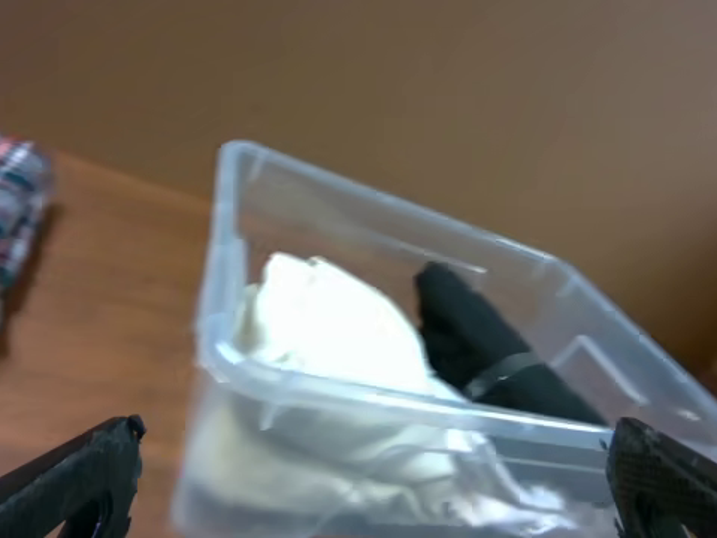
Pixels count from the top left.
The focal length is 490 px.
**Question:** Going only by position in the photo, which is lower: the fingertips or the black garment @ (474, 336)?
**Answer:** the fingertips

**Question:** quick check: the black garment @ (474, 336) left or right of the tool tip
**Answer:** right

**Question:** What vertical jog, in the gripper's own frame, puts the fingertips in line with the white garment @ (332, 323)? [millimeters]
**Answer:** down 102 millimeters

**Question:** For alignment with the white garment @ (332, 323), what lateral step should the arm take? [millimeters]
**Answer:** left 30 millimeters

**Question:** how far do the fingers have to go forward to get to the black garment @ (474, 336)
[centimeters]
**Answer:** about 25.8 centimeters

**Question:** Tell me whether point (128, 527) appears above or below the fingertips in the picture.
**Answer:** below

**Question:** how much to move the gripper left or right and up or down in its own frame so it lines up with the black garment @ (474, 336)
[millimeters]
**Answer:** right 78 millimeters, then down 149 millimeters

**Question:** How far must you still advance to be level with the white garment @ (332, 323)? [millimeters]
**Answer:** about 203 millimeters

